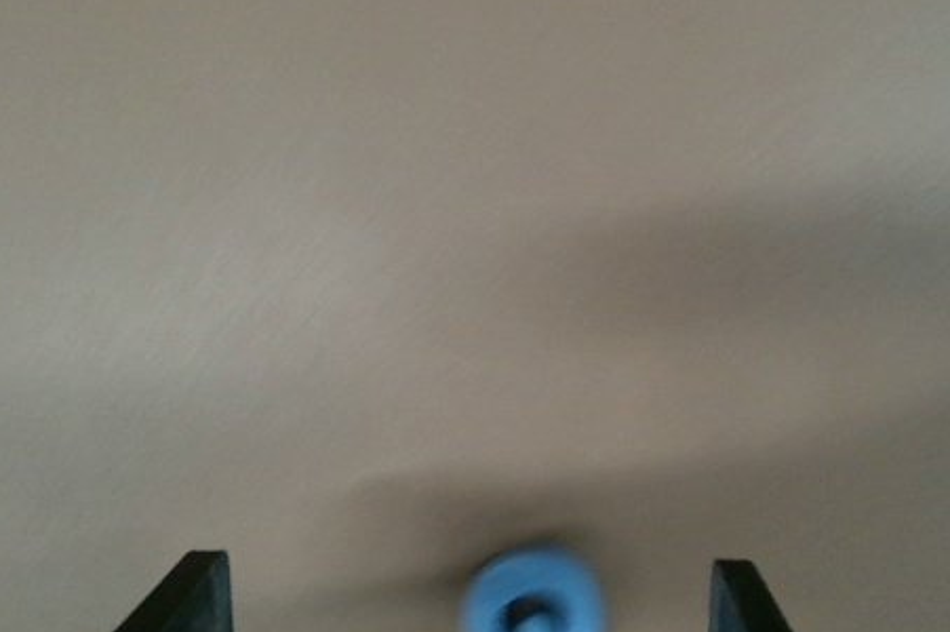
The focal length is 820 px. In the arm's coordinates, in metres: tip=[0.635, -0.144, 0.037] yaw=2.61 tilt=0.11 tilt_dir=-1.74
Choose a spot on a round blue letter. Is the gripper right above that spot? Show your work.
Round blue letter: at (533, 609)
Going straight down, the gripper lands at: (489, 535)
Gap right in the picture ≈ 0.011 m
Gap up in the picture ≈ -0.017 m
Picture right, in the arm's axes = (cos(yaw), sin(yaw)) = (cos(2.61), sin(2.61)) = (-0.862, 0.507)
Picture up, in the arm's axes = (-sin(yaw), cos(yaw)) = (-0.507, -0.862)
Move = gap right × picture right + gap up × picture up = 0.011 × (-0.862, 0.507) + (-0.017) × (-0.507, -0.862) = (-0.001, 0.020) m
Goal = tip + move = (0.635, -0.144) + (-0.001, 0.020) = (0.634, -0.124) m
Length of the move = √((-0.001)² + 0.020²) = 0.02002 m
Lined up (within 0.02 m)? 0.02002 ≥ 0.02, so no
